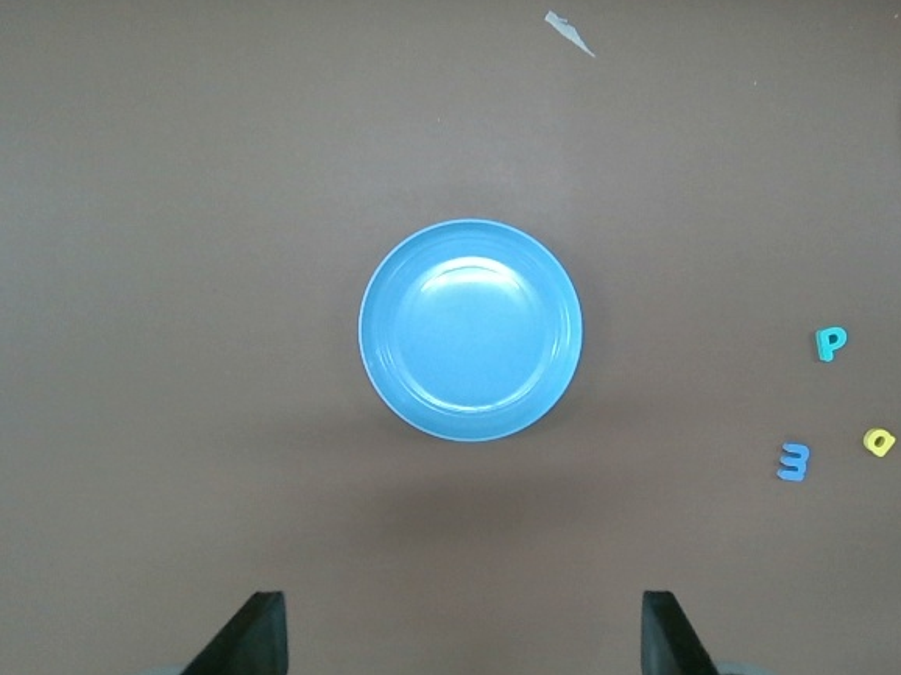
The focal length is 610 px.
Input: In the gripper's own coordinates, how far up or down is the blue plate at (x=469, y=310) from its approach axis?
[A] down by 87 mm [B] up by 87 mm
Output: [B] up by 87 mm
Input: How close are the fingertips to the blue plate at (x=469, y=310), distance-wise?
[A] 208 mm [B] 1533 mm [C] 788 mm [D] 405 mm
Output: [D] 405 mm
